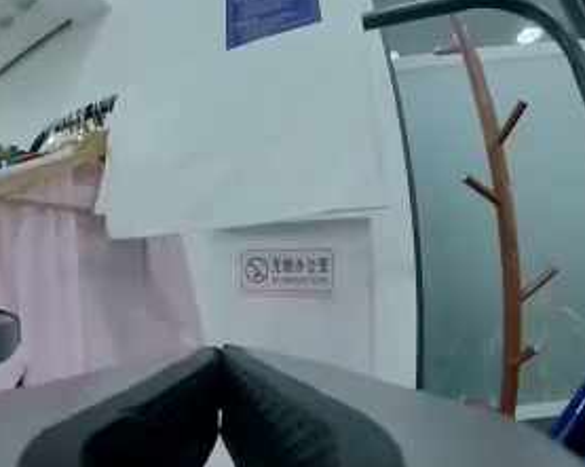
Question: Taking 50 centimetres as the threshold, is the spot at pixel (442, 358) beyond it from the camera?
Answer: Yep

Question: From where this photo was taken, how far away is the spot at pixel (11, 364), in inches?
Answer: 11.8 inches

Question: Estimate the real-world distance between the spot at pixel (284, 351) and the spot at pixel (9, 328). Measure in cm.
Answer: 75.1 centimetres

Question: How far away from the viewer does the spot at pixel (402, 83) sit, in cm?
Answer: 110.4 centimetres

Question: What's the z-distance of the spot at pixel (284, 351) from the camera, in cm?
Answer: 82.0 centimetres

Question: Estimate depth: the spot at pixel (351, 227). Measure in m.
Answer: 0.783 metres

